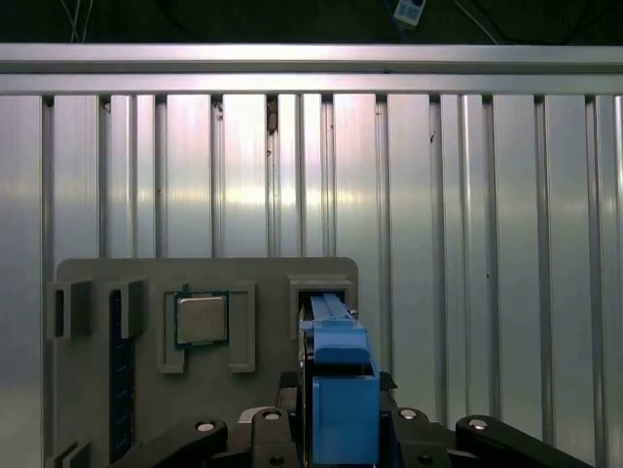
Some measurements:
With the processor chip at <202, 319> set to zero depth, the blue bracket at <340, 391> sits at -140 millimeters.
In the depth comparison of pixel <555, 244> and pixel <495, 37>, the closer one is pixel <555, 244>.
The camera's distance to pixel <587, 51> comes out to 288 millimeters.
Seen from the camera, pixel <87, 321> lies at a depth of 260 millimeters.
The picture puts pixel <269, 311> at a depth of 267 millimeters.
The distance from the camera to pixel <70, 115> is 274 millimeters.
